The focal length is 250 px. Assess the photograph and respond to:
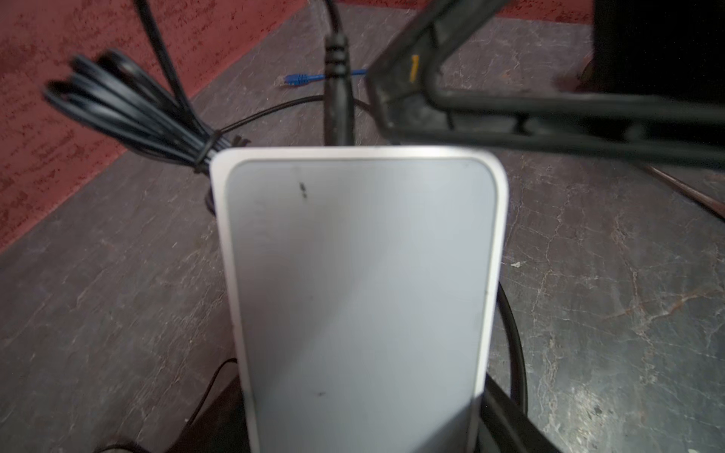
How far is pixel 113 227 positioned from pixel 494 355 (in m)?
0.41

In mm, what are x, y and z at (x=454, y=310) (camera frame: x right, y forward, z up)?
(25, 66, -21)

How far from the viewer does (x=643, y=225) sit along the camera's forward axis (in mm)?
208

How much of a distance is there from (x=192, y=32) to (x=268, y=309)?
0.54 meters

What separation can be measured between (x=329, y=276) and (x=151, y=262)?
0.965 ft

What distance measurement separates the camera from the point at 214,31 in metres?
0.45

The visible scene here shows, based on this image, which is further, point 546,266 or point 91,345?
point 91,345

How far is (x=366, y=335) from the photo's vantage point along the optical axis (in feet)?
0.22

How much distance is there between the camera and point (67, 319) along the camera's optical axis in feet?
0.81

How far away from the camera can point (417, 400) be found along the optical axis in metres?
0.07

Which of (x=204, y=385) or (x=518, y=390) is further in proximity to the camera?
(x=204, y=385)

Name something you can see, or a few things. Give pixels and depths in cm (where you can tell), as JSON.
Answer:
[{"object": "bundled cable", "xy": [129, 106]}, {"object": "white switch", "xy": [361, 298], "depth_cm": 6.5}]

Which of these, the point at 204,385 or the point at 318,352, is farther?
the point at 204,385

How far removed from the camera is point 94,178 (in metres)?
0.36

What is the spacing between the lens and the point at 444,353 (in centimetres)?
6.9

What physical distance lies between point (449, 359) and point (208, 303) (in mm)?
234

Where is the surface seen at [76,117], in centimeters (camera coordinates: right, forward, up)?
(-6.9, 6.2, 2.5)

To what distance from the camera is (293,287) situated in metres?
0.07
